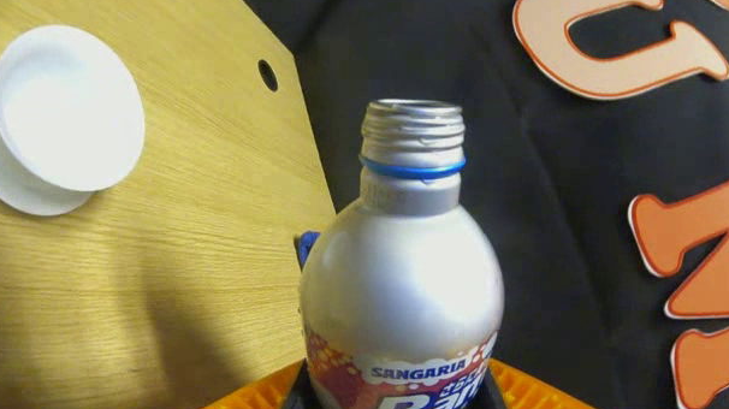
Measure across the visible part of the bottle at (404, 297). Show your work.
Physical span ≈ 5.4 cm
Opposite edges: (300, 297), (503, 297)
Apparent span = 503 − 300 = 203 px
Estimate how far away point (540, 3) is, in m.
0.479
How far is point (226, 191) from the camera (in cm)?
33.4
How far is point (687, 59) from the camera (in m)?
0.376
